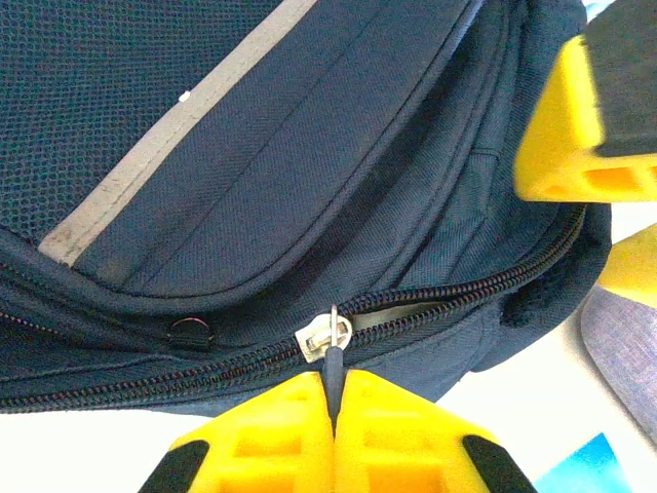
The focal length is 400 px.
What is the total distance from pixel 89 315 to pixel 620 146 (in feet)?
0.436

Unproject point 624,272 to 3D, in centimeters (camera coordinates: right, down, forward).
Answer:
(11.2, 1.1, 15.2)

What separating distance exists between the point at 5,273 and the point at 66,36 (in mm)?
70

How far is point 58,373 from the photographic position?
0.105 meters

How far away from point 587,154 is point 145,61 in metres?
0.121

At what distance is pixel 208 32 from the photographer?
0.415 feet

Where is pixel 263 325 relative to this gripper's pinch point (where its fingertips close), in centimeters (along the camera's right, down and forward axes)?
(-2.2, -1.0, 3.2)

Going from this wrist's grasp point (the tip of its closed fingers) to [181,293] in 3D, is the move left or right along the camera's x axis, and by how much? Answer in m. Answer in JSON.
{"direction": "left", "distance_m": 0.044}

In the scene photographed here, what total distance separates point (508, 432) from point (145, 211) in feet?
0.685

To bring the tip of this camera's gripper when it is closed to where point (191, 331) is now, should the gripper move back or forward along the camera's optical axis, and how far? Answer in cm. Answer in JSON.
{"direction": "forward", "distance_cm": 2.6}

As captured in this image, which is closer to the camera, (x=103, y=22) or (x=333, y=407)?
(x=333, y=407)

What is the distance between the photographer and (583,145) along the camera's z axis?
0.081 m

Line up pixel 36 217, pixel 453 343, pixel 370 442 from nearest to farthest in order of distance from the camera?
pixel 370 442
pixel 36 217
pixel 453 343

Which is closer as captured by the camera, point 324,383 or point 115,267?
point 324,383

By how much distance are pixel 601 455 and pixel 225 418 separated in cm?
24.7

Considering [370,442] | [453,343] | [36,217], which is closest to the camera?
[370,442]

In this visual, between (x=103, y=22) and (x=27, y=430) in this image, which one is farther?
(x=27, y=430)

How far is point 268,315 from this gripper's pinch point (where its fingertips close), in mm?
41

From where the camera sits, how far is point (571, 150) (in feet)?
0.279

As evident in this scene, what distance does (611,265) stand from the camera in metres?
0.157

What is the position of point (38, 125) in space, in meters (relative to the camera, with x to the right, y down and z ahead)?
(-0.080, -0.032, 0.110)

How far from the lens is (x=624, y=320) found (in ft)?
0.725

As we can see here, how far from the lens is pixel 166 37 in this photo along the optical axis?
0.123 metres

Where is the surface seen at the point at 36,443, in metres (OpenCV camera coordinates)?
(-0.115, 0.078, 0.156)

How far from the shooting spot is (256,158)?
0.408 feet

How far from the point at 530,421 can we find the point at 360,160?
0.593 ft

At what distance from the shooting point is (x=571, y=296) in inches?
5.68
